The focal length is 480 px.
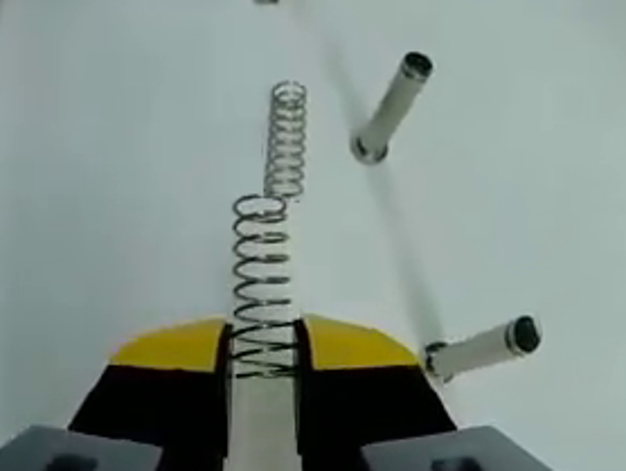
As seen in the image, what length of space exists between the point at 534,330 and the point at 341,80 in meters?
0.149

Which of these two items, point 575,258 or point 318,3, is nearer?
point 575,258

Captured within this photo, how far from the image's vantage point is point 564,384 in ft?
0.613

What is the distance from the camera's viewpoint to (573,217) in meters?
0.223

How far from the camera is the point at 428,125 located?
0.730 feet

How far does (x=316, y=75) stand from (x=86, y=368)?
0.536 ft

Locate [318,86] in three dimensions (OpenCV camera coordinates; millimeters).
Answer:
(3, -69, 216)

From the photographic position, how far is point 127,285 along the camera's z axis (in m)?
0.162

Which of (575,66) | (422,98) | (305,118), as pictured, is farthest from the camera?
(575,66)

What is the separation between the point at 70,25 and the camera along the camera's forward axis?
19.6 centimetres

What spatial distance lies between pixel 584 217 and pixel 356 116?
13.4 centimetres

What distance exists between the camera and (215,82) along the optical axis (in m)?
0.204

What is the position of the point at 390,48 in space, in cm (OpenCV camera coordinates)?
(4.3, -9.7, 23.8)

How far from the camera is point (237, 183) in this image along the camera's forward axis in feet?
0.616

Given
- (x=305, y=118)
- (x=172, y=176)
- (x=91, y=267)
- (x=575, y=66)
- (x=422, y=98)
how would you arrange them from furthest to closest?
(x=575, y=66)
(x=422, y=98)
(x=305, y=118)
(x=172, y=176)
(x=91, y=267)

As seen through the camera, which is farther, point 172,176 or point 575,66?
point 575,66

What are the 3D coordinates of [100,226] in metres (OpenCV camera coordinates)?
(-0.079, -0.001, 0.167)

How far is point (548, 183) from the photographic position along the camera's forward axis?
227 millimetres

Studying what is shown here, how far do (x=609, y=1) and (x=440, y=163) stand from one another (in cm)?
29.6

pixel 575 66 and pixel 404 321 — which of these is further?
pixel 575 66

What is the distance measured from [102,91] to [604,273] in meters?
0.260

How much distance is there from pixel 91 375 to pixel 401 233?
13.1 centimetres

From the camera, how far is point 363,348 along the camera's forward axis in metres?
0.099
